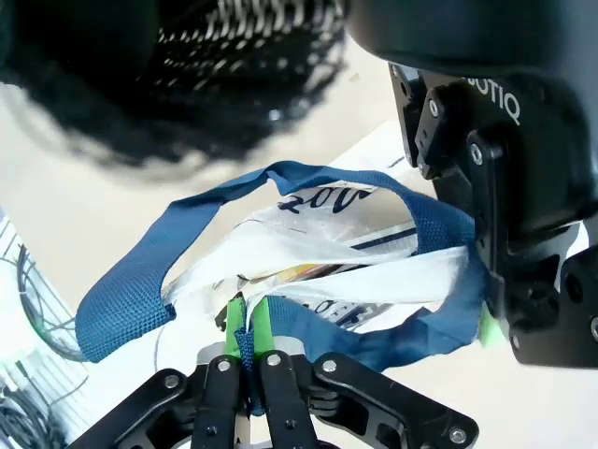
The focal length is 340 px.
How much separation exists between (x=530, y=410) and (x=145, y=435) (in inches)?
19.89

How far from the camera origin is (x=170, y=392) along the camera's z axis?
84 mm

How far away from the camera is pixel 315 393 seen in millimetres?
93

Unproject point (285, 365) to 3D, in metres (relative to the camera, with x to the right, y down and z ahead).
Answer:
(-0.004, 0.040, 0.096)

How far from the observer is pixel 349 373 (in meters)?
0.094

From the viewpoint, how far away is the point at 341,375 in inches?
3.67

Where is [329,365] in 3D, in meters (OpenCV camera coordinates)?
(0.009, 0.041, 0.097)

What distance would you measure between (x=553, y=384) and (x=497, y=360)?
13.2 centimetres

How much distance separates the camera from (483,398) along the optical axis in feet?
1.157

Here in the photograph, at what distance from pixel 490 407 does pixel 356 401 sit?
1.313 ft

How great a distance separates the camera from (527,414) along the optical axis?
353 mm

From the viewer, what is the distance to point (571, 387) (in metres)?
0.343

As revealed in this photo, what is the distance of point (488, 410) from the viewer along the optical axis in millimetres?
355
